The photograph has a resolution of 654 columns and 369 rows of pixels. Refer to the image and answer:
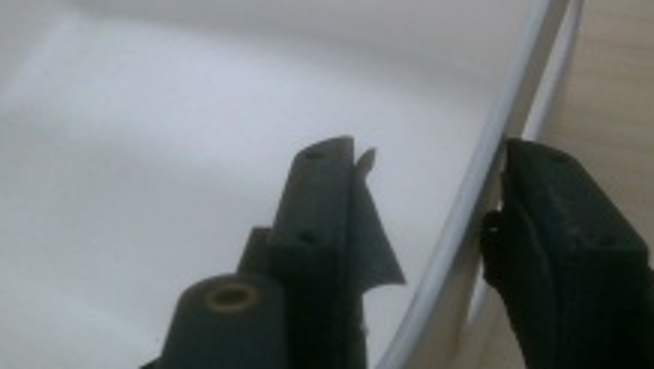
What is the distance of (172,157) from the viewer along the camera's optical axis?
26.7 cm

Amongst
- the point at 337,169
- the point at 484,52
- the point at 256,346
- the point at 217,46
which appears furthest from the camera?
the point at 217,46

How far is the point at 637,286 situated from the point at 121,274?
213mm

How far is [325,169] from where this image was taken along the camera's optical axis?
9.2 cm

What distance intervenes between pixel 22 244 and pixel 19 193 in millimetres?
23

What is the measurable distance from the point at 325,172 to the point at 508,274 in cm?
2.9

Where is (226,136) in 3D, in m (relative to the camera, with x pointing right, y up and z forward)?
(-0.040, 0.020, 0.266)

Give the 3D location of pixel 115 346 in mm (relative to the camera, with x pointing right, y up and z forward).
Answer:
(-73, -56, 237)

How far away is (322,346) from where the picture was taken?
0.248 feet

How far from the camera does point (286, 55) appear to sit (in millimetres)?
274

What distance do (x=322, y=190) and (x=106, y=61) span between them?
0.23 m

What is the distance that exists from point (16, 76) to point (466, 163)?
7.96 inches

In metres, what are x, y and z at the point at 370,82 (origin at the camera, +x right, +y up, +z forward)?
(0.018, 0.041, 0.260)

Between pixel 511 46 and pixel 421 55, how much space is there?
0.121 feet

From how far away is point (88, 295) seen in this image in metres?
0.25

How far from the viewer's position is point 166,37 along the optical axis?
0.29m

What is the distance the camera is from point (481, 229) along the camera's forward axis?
9.5 cm

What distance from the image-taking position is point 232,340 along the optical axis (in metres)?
0.06

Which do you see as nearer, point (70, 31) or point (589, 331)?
point (589, 331)

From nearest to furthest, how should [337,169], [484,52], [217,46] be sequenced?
1. [337,169]
2. [484,52]
3. [217,46]

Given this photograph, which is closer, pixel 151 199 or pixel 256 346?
pixel 256 346

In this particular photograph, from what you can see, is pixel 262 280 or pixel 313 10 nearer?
pixel 262 280

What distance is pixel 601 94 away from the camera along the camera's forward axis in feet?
0.81
